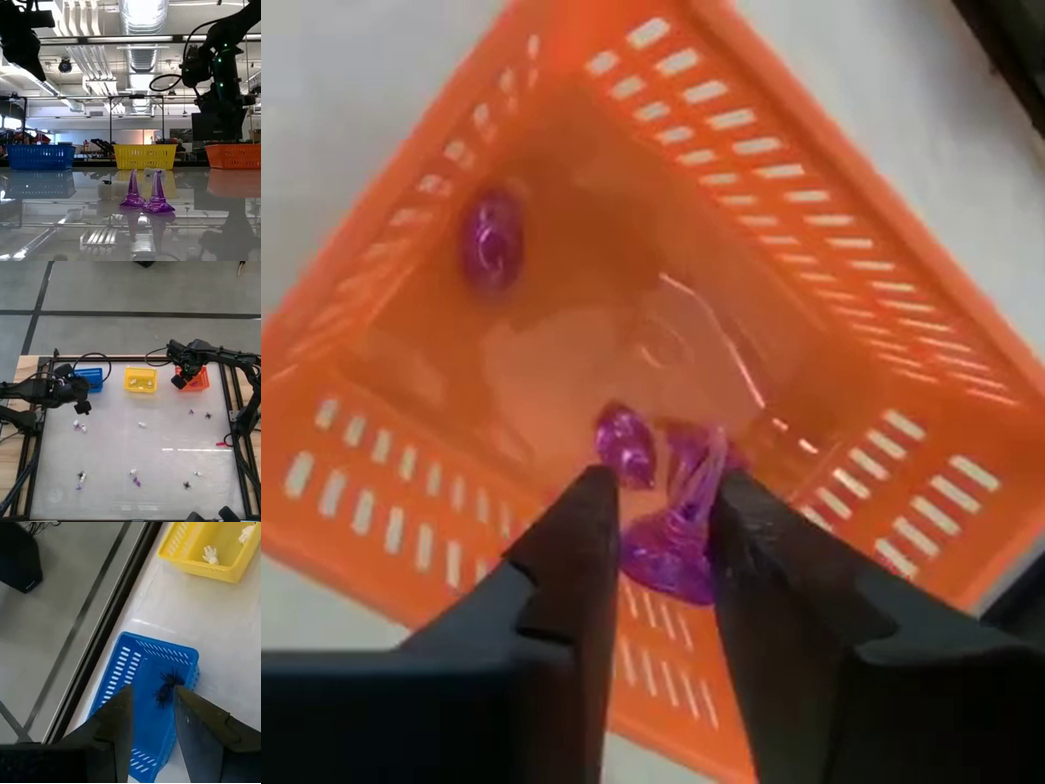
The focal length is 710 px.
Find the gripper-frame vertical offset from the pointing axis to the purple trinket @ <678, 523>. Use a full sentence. In the gripper's own frame, the purple trinket @ <678, 523>'s up/down displacement from the approach line is 0.047 m down.
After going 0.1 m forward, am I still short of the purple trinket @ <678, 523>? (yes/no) no
